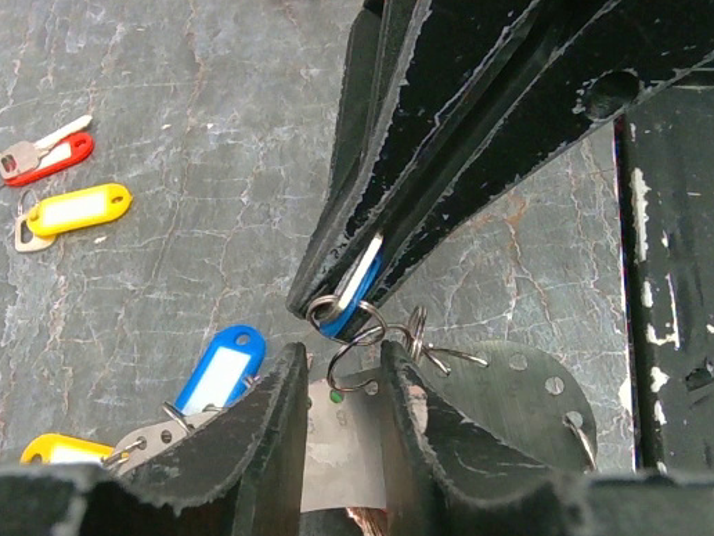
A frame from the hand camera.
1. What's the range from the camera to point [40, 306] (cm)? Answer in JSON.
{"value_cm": 25.5}
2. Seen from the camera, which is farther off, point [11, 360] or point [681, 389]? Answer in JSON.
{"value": "point [11, 360]"}
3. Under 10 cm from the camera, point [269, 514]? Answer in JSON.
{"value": true}
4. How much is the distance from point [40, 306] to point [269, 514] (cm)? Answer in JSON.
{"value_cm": 22.2}
